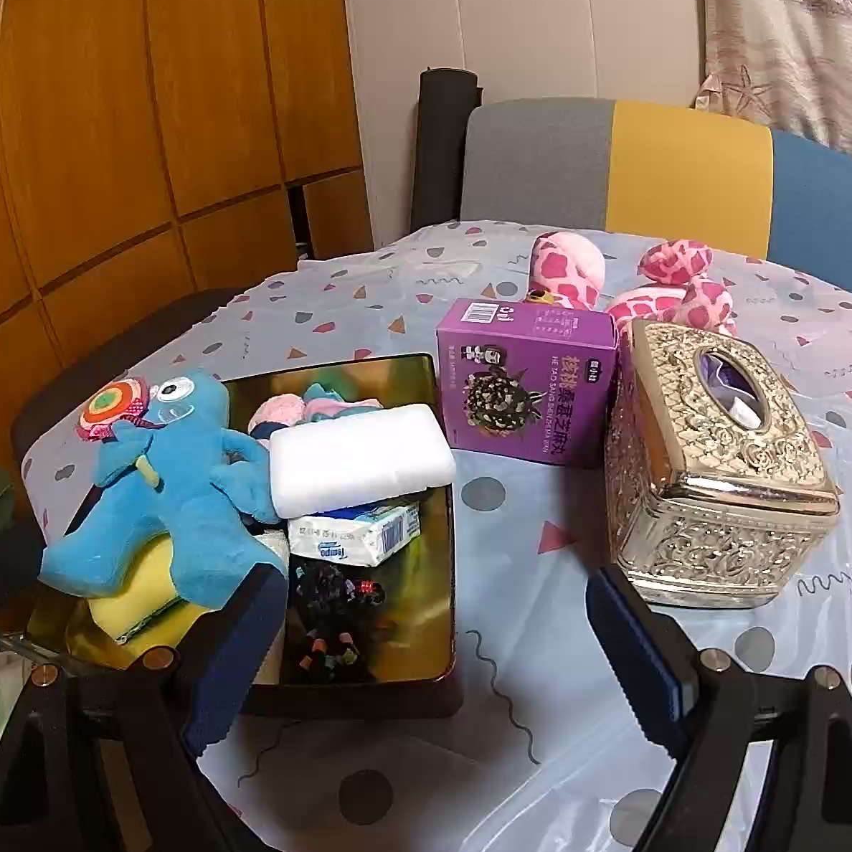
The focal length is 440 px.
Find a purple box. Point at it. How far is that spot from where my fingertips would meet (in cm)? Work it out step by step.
Where the fingertips would meet: at (438, 565), depth ~ 12.9 cm
Purple box: at (527, 388), depth ~ 28.6 cm
Ahead = object depth - fingertip depth = 28.6 - 12.9 = 15.7 cm
Right of the fingertips ~ 6.0 cm
Down from the fingertips ~ -7.4 cm
Total distance = sqrt(ahead**2 + right**2 + down**2) = sqrt(15.7**2 + 6.0**2 + (-7.4)**2) = 18.4 cm
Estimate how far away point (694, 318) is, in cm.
27.3
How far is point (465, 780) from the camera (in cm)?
16.0
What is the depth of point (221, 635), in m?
0.078
